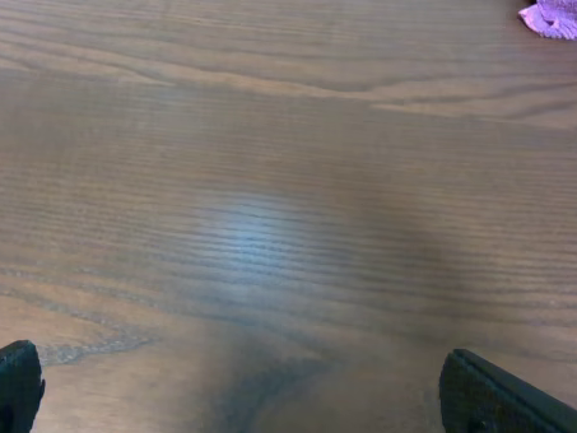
I need the approach-axis distance from the fingertips to the purple cloth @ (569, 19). [inches] Tell me briefly. -> 11.7 inches forward.
In the image seen by the wrist camera, must the arm shift upward or downward to aim at the purple cloth? Answer in a sentence. -> Shift up.
The purple cloth, relative to the gripper: left side or right side? Tell me briefly. -> From what I can see, right.
